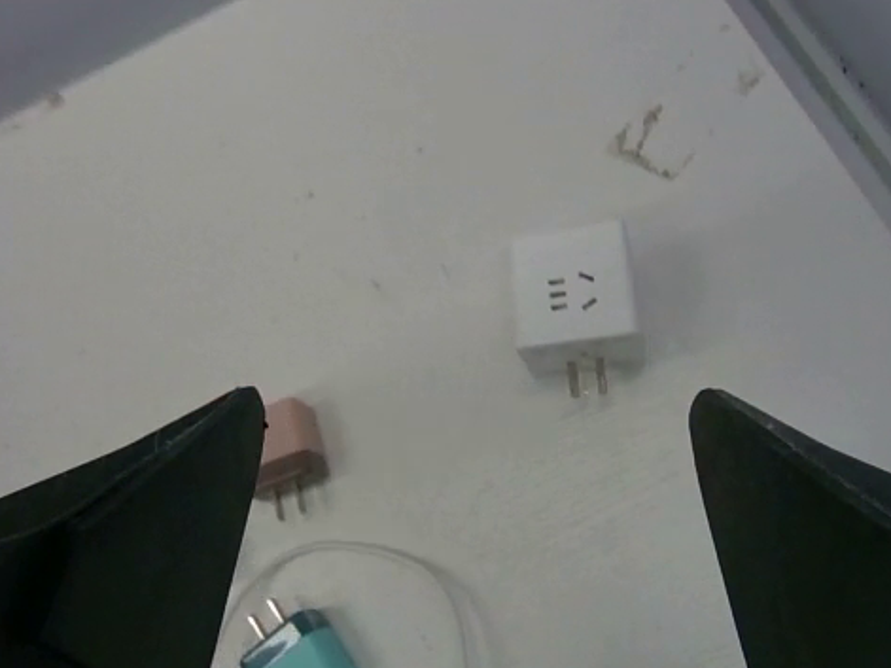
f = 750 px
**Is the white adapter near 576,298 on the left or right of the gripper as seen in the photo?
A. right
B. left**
A

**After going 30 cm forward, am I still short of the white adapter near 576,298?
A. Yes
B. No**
B

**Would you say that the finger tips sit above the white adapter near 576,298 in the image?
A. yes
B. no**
B

